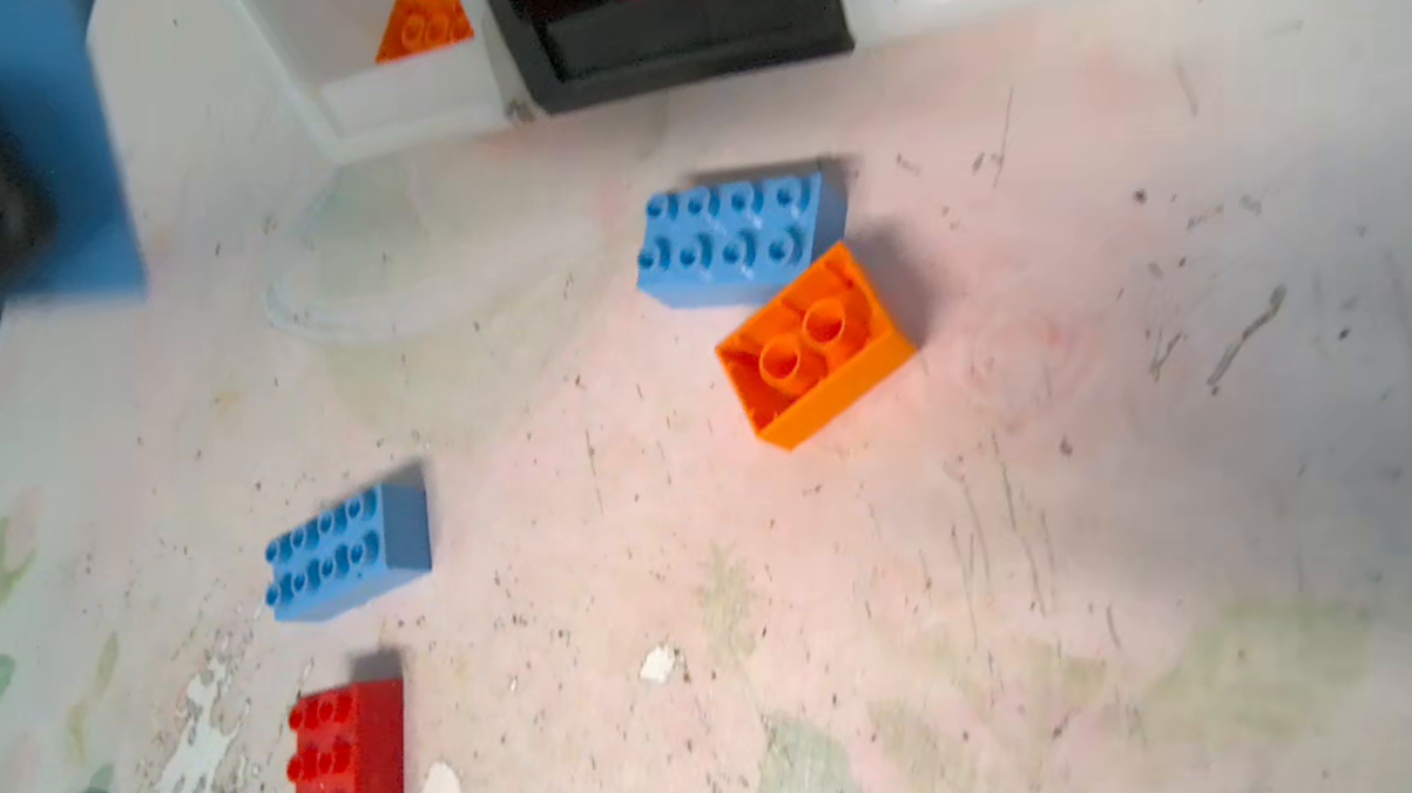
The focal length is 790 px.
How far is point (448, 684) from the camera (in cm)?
28.7
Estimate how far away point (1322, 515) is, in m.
0.182
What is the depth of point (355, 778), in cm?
27.2
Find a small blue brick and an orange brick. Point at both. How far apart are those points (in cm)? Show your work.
Small blue brick: at (743, 236), depth ~ 24.0 cm
Orange brick: at (822, 344), depth ~ 22.4 cm
Gap in the image plane ~ 4.0 cm
Depth gap = 24.0 - 22.4 = 1.6 cm
Distance = sqrt(gap in the image plane**2 + depth gap**2) = sqrt(4.0**2 + 1.6**2) = 4.3 cm
